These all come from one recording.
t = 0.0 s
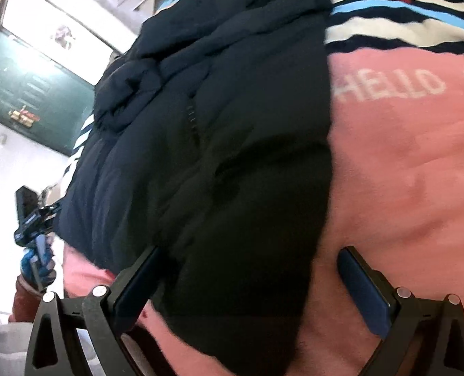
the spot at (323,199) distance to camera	10.0 centimetres
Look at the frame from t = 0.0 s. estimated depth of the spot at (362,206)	9.5 centimetres
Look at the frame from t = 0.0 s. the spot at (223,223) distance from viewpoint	9.9 centimetres
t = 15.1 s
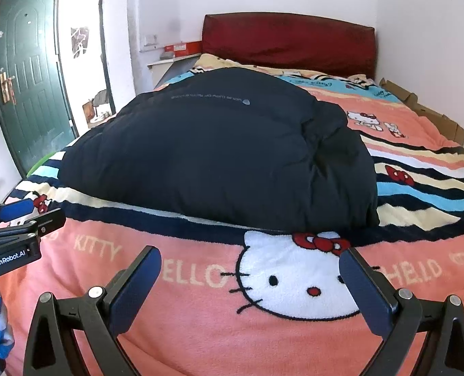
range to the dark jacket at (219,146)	23.9 centimetres
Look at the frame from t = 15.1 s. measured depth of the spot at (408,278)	15.9 centimetres
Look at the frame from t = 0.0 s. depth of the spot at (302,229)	9.6 centimetres
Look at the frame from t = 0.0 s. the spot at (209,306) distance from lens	8.9 centimetres
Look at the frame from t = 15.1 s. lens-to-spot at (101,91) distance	212.4 centimetres
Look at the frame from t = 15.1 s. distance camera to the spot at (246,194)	23.5 centimetres
